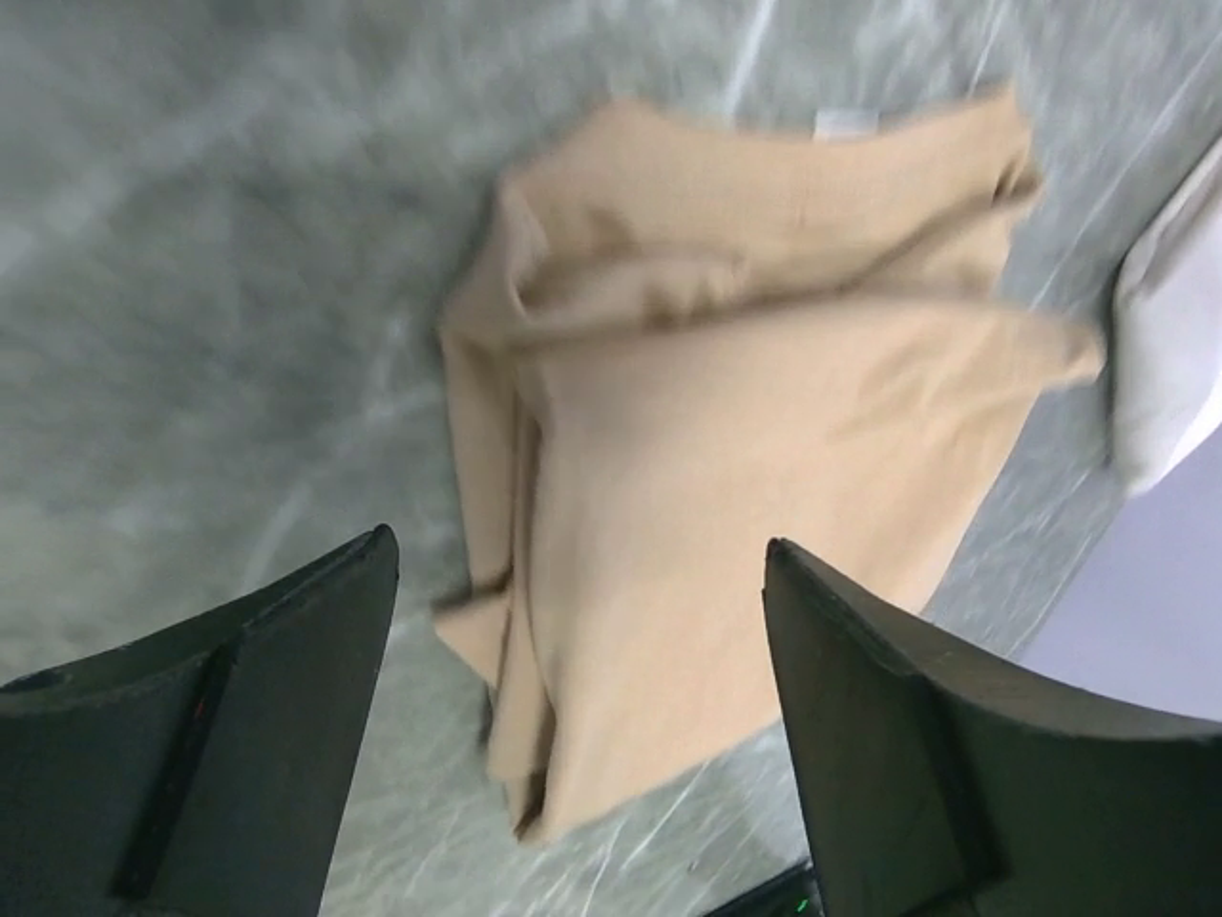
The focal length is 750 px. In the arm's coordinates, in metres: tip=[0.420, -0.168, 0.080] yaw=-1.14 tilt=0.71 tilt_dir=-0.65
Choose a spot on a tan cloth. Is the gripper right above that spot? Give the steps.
Tan cloth: at (722, 342)
Where the gripper would land: (432, 420)
Gap right in the image: about 0.070 m
Gap up in the image: about 0.016 m
Image right, in the arm's axes = (cos(yaw), sin(yaw)) = (cos(-1.14), sin(-1.14)) = (0.418, -0.909)
Image up, in the arm's axes = (-sin(yaw), cos(yaw)) = (0.909, 0.418)
Move = gap right * image right + gap up * image up = 0.070 * (0.418, -0.909) + 0.016 * (0.909, 0.418) = (0.044, -0.057) m
Target = tip + move = (0.420, -0.168) + (0.044, -0.057) = (0.464, -0.225) m
Length of the move = sqrt(0.044^2 + (-0.057)^2) = 0.072 m
Lined up (within 0.02 m)? 0.072 >= 0.02, so no
